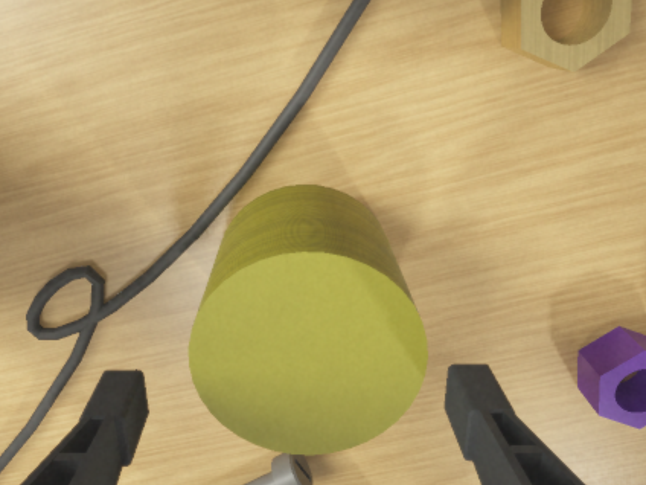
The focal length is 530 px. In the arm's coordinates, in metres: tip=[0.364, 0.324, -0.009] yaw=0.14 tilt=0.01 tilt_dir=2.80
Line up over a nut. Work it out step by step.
Nut: pixel (598, 6)
Where the gripper would land: (296, 289)
Gap right in the image ≈ 0.075 m
Gap up in the image ≈ 0.081 m
Image right, in the arm's axes = (cos(yaw), sin(yaw)) = (cos(0.14), sin(0.14)) = (0.990, 0.140)
Image up, in the arm's axes = (-sin(yaw), cos(yaw)) = (-0.140, 0.990)
Move = gap right × image right + gap up × image up = 0.075 × (0.990, 0.140) + 0.081 × (-0.140, 0.990) = (0.063, 0.091) m
New position = tip + move = (0.364, 0.324) + (0.063, 0.091) = (0.427, 0.415) m
Length of the move = √(0.063² + 0.091²) = 0.111 m
Lined up before moving (within 0.02 m)? 0.111 ≥ 0.02, so no
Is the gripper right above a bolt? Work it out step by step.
Bolt: pixel (281, 479)
Where the gripper would land: (296, 289)
Gap right in the image ≈ -0.006 m
Gap up in the image ≈ -0.064 m
Image right, in the arm's axes = (cos(yaw), sin(yaw)) = (cos(0.14), sin(0.14)) = (0.990, 0.140)
Image up, in the arm's axes = (-sin(yaw), cos(yaw)) = (-0.140, 0.990)
Move = gap right × image right + gap up × image up = -0.006 × (0.990, 0.140) + (-0.064) × (-0.140, 0.990) = (0.003, -0.064) m
New position = tip + move = (0.364, 0.324) + (0.003, -0.064) = (0.367, 0.260) m
Length of the move = √(0.003² + (-0.064)²) = 0.064 m
Lined up (within 0.02 m)? 0.064 ≥ 0.02, so no
